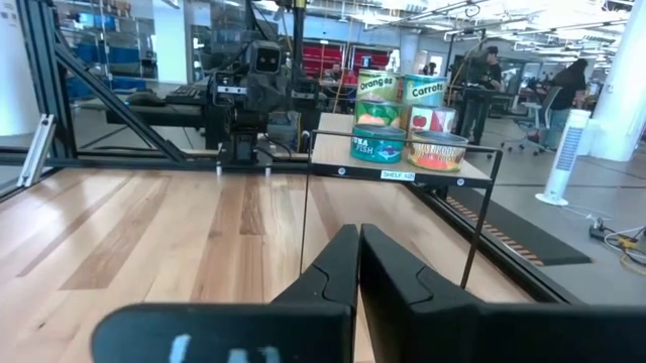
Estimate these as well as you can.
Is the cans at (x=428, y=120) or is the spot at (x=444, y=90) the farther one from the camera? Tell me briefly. The spot at (x=444, y=90) is farther.
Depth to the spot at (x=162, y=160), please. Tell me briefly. Somewhere near 71.7 centimetres.
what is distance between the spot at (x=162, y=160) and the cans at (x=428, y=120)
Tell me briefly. My estimate is 57.1 centimetres.
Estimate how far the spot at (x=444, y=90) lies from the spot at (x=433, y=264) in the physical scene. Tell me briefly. Straight line: 27.2 centimetres.
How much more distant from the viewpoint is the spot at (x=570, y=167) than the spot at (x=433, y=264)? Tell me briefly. That's about 235.8 centimetres.
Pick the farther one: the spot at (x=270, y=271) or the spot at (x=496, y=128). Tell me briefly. Probably the spot at (x=496, y=128).
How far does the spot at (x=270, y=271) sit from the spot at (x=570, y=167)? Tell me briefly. I get 324.3 centimetres.
